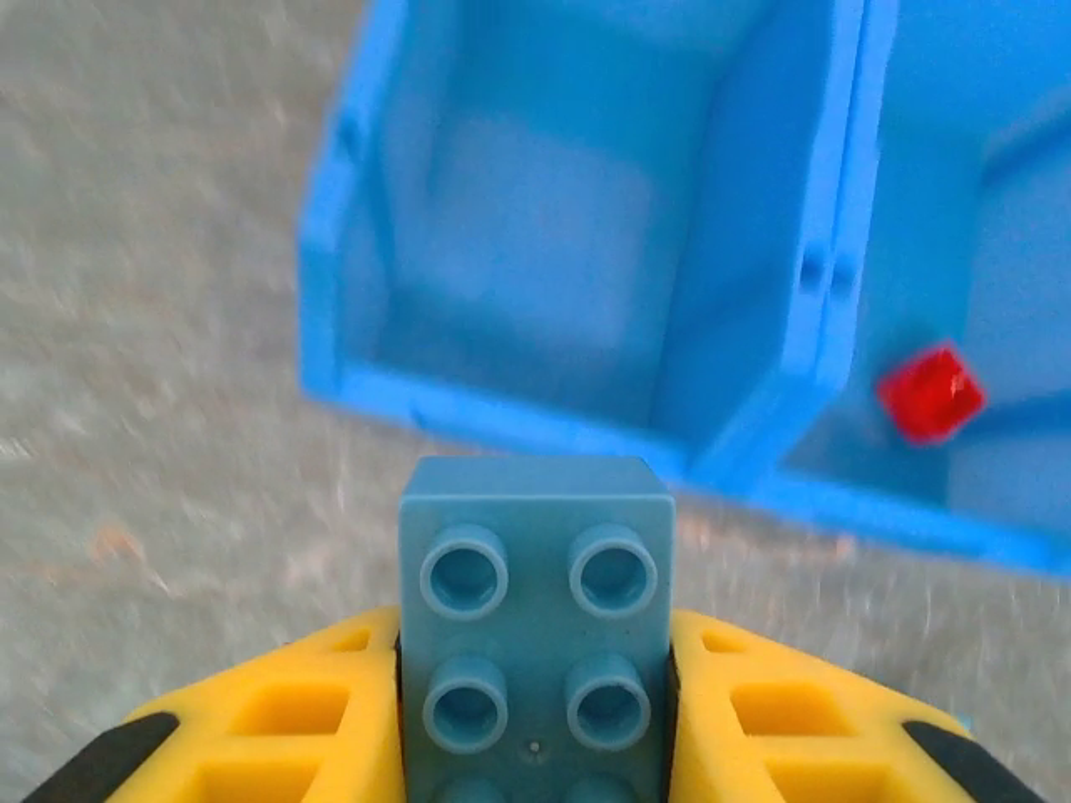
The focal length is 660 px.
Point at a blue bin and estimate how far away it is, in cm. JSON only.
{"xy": [586, 221], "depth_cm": 30.7}
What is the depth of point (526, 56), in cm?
31.6
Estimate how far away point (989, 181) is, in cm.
34.1
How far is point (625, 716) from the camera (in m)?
0.08
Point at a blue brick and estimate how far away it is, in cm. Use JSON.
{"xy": [538, 559], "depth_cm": 7.4}
